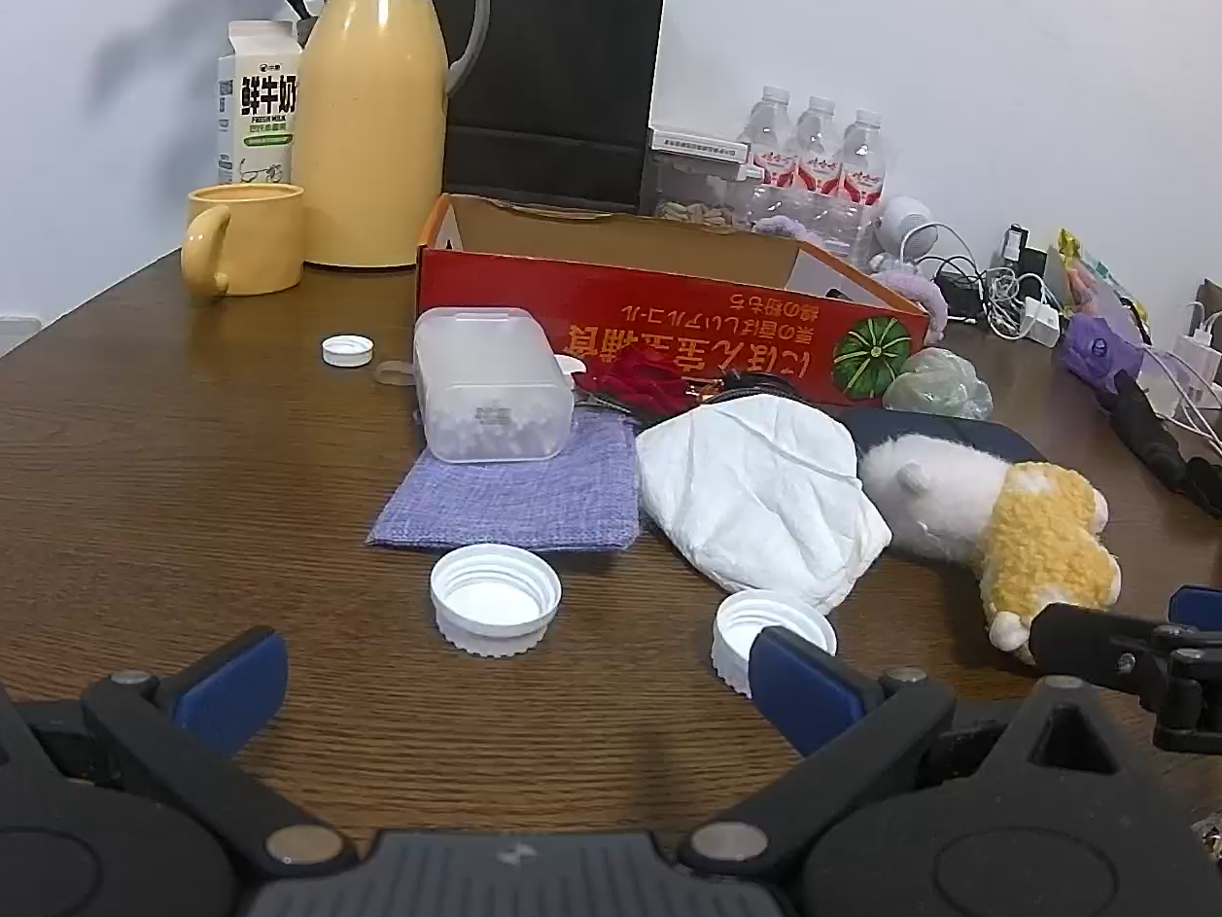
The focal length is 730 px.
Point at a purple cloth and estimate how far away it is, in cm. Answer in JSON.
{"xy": [575, 500], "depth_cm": 27.2}
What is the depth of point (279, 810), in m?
0.07
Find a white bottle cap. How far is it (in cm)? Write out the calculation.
Pixel: (494, 596)
Endpoints: (433, 600), (559, 600)
Apparent span = 559 - 433 = 126 px
Actual span ~ 4.0 cm
Distance from the camera = focal length * actual span / apparent span = 730 * 4.0 / 126 = 23.2 cm
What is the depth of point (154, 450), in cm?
31.2
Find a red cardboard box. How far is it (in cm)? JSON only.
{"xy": [608, 280], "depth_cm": 40.1}
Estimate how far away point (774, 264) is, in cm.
62.7
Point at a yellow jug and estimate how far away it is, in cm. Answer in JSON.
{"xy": [375, 79], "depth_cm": 54.5}
